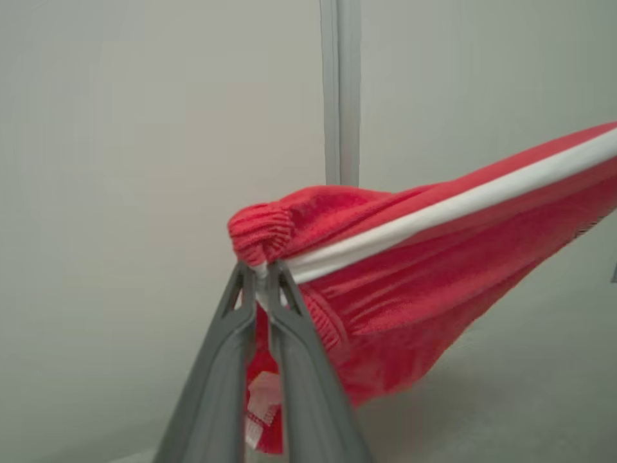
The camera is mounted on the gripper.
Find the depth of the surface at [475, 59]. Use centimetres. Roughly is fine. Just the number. 53
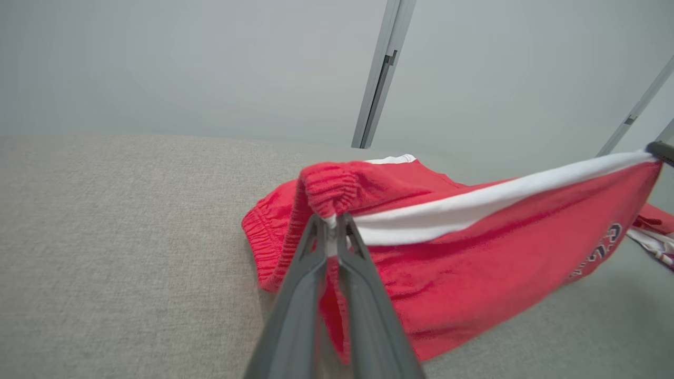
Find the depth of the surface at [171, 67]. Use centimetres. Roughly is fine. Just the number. 50
